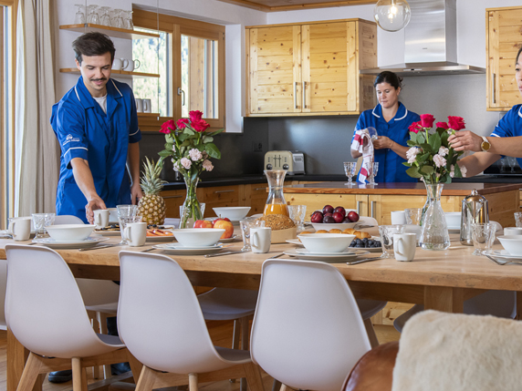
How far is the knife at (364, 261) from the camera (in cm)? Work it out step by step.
Edge pixels: (346, 264), (381, 257)
Real size across the view ≈ 9.6 cm
Size in the image = √((381 - 346)² + (264 - 257)²) = 36 px
Focal length ≈ 720 px
Distance = focal length · real size / size in the image = 720 · 9.6 / 36 = 192.0 cm
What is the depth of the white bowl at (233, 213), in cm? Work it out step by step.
Edge pixels: (212, 209), (250, 208)
Real size across the view ≈ 16.4 cm
Size in the image = √((250 - 212)² + (209 - 208)²) = 38 px
Distance = focal length · real size / size in the image = 720 · 16.4 / 38 = 310.7 cm
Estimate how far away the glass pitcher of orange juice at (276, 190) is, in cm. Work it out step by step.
Edge pixels: (275, 169), (275, 214)
Real size across the view ≈ 16.3 cm
Size in the image = 214 - 169 = 45 px
Distance = focal length · real size / size in the image = 720 · 16.3 / 45 = 260.8 cm
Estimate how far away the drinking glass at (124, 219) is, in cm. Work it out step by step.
Edge pixels: (127, 204), (127, 243)
Real size across the view ≈ 13.5 cm
Size in the image = 243 - 204 = 39 px
Distance = focal length · real size / size in the image = 720 · 13.5 / 39 = 249.2 cm
